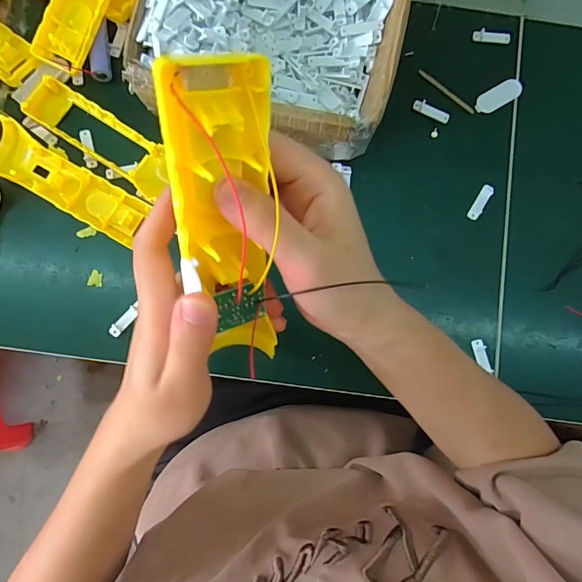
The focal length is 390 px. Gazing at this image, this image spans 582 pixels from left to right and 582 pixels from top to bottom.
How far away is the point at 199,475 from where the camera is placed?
39.3 cm

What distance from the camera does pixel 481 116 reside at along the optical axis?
389 millimetres

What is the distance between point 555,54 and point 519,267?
0.713ft

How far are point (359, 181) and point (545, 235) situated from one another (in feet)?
0.602

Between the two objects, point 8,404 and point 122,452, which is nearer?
point 122,452

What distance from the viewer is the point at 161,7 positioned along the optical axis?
1.028 ft

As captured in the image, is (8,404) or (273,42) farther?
(8,404)

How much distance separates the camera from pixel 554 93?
38.5cm

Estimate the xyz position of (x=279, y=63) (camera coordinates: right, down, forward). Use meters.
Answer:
(-0.010, -0.195, 0.338)

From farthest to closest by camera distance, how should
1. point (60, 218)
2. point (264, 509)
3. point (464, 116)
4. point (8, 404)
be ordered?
point (8, 404) → point (464, 116) → point (60, 218) → point (264, 509)

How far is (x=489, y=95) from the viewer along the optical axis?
0.391 metres

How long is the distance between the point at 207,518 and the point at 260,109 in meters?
0.297

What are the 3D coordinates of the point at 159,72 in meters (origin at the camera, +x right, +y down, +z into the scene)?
(-0.045, -0.075, 0.136)

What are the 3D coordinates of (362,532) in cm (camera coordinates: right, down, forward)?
(4.8, 16.2, 26.4)

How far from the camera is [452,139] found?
1.269 feet

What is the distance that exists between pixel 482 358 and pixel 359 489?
160mm

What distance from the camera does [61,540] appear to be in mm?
257

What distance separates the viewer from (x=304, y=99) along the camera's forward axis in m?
0.338

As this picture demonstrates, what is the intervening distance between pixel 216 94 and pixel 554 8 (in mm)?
453

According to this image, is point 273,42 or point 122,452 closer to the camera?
point 122,452

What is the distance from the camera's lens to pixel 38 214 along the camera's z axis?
0.355 meters

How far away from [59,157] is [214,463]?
32.2cm

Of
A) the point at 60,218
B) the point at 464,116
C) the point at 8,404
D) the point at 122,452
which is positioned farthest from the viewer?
the point at 8,404
